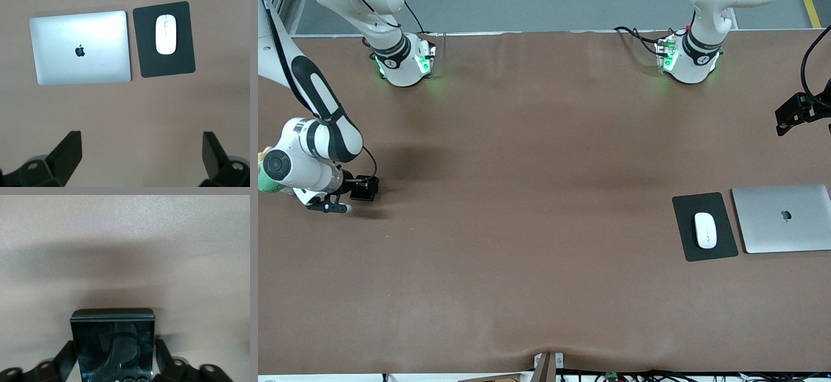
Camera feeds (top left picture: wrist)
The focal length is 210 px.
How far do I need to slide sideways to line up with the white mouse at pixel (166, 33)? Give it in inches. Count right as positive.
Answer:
1.7
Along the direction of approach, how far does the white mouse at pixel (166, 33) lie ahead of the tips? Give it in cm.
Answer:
43.2
